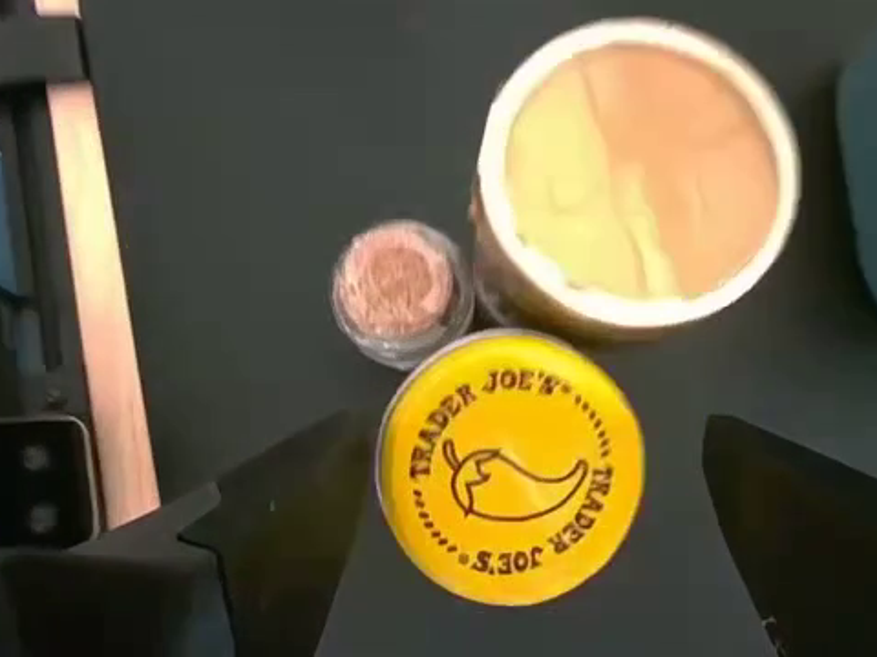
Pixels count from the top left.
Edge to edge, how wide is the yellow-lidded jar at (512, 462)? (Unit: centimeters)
4.8
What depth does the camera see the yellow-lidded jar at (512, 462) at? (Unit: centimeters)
10.4
